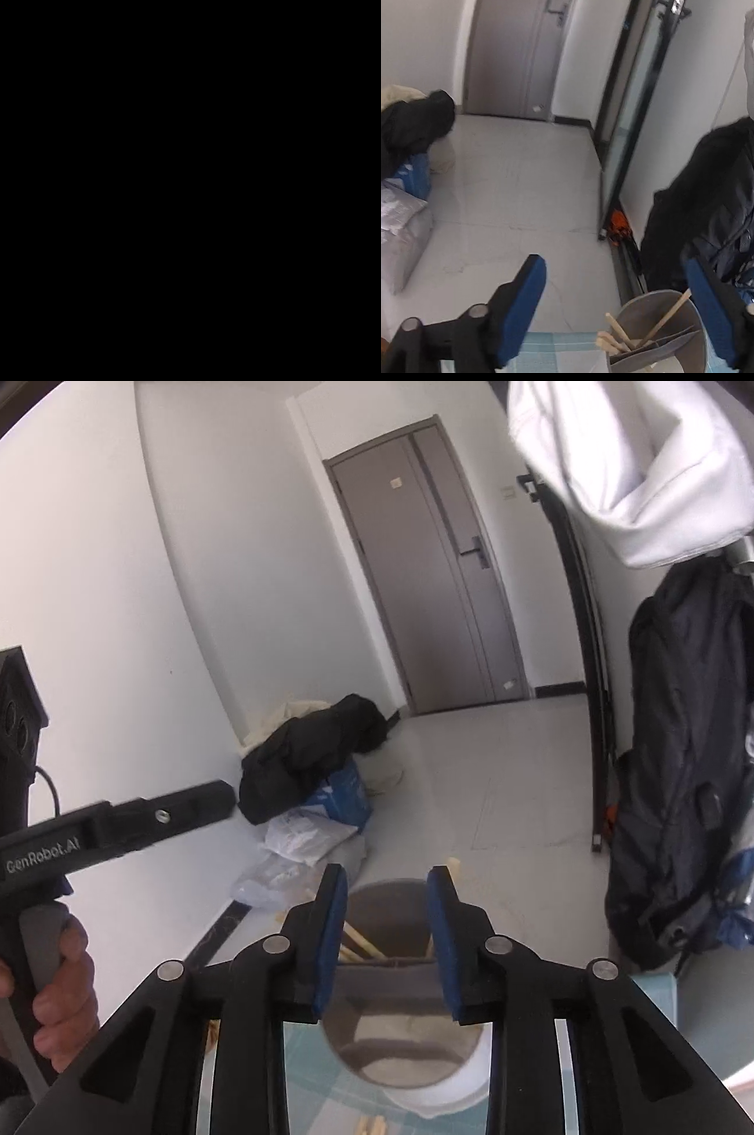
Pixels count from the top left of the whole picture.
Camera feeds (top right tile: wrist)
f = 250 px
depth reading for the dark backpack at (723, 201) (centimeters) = 35.1
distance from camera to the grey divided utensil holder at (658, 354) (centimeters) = 20.2
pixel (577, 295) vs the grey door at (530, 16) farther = grey door at (530, 16)
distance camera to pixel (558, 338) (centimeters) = 32.8
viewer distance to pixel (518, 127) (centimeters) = 214.1
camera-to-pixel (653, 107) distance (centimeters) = 98.8
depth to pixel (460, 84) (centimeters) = 205.2
